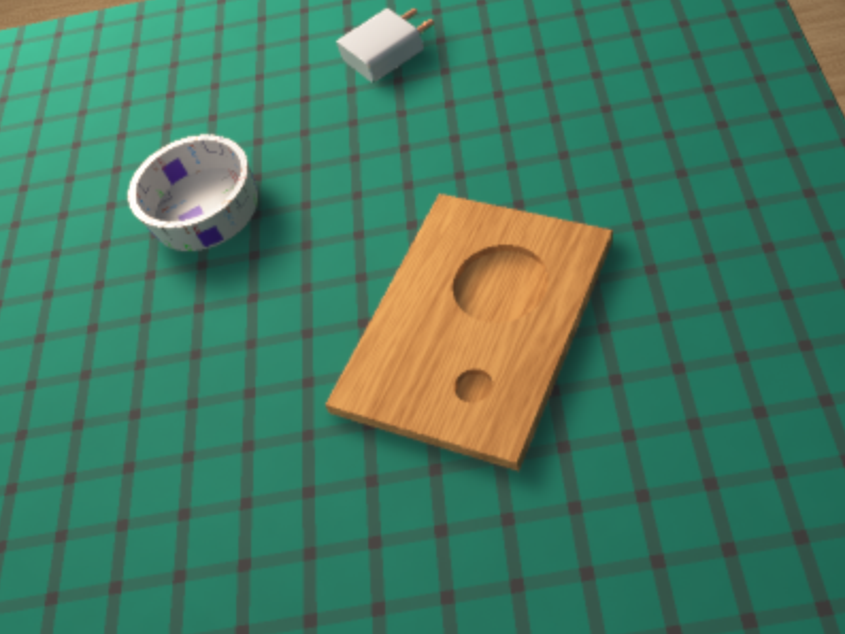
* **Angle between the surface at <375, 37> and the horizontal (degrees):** 0°
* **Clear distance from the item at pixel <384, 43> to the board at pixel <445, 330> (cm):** 12cm
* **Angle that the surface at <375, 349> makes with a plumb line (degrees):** 90°
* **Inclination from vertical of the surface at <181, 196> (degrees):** 89°
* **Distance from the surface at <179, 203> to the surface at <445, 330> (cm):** 21cm
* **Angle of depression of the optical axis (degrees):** 53°
